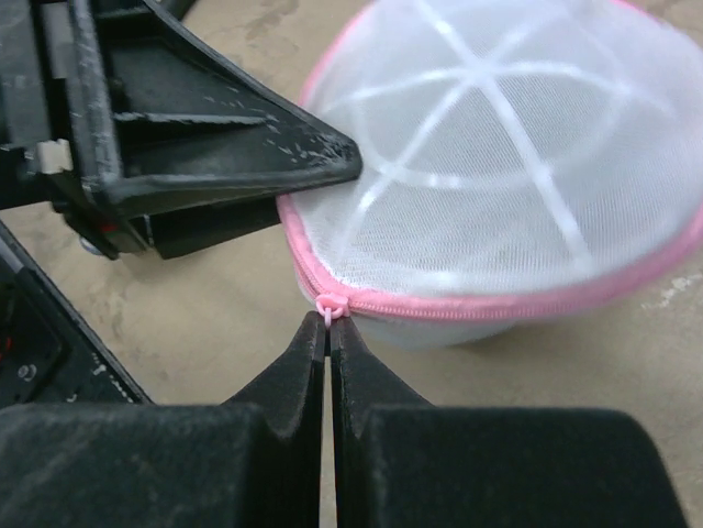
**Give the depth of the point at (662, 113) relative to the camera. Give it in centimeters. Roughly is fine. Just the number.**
15

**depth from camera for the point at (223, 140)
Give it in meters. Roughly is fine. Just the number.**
0.15

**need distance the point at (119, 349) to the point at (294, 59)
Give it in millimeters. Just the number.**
276

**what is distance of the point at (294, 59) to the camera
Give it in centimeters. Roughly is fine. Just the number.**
40

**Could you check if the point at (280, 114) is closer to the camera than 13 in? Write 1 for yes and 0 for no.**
1

